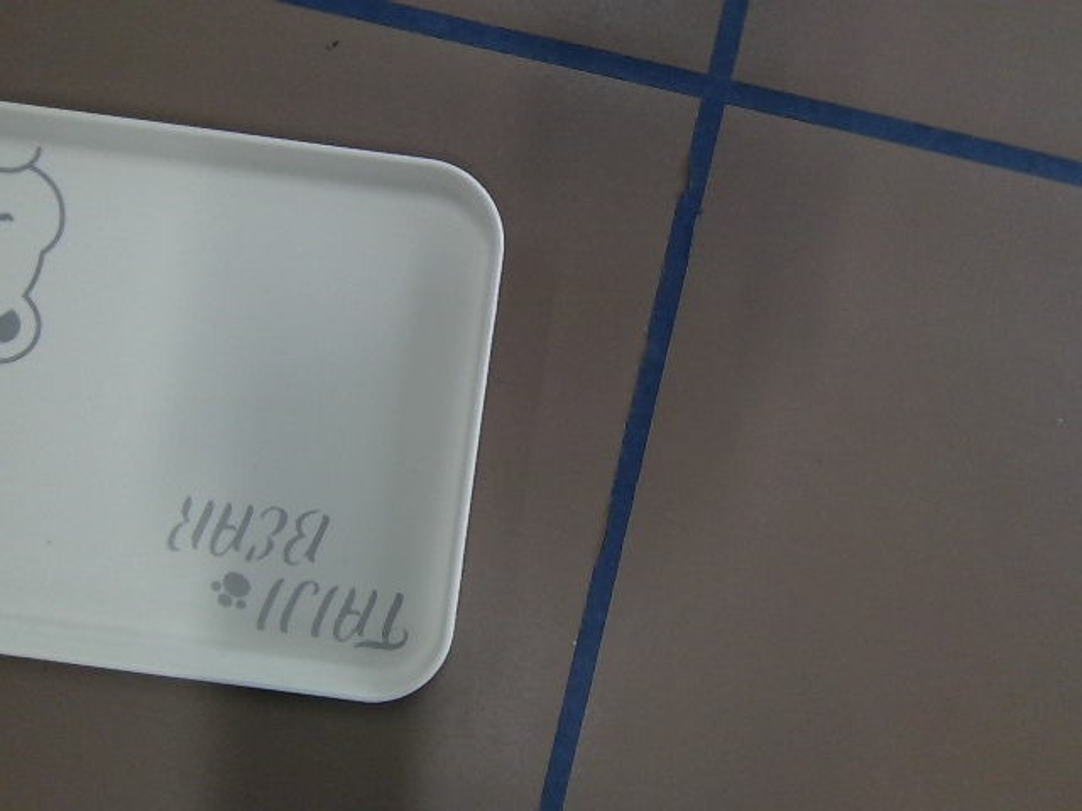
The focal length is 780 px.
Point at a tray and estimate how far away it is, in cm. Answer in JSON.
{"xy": [245, 320], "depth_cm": 32.7}
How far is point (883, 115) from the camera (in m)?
0.329
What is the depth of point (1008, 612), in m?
0.339
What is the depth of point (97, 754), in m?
0.333
